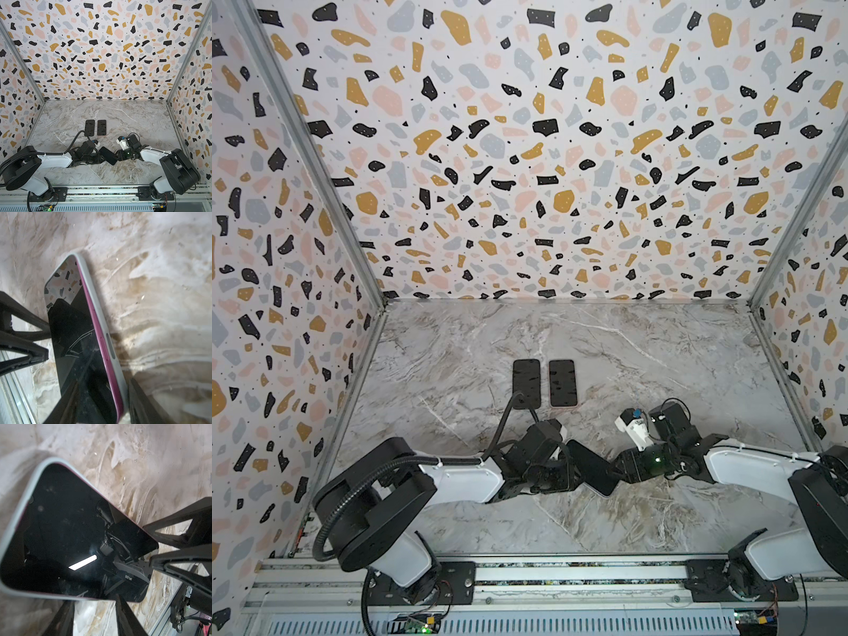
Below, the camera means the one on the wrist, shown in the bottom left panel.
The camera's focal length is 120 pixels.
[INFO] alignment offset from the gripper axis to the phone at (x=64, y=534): 20 mm to the left / 50 mm up
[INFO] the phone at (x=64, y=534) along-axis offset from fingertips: 15 mm
